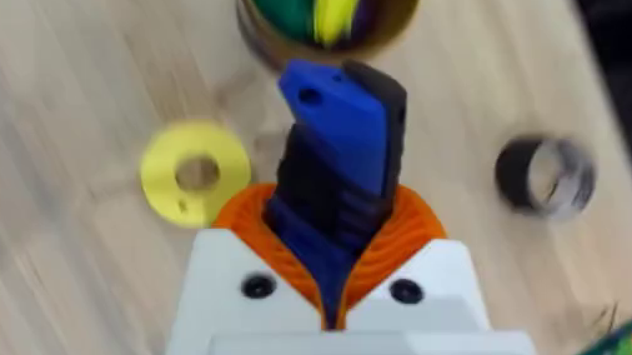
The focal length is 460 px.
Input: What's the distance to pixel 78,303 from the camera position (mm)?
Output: 382mm.
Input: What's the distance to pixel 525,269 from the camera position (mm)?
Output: 517mm.
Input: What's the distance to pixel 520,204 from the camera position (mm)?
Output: 476mm.
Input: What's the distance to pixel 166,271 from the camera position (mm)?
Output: 401mm.
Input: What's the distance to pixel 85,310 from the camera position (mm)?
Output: 385mm.
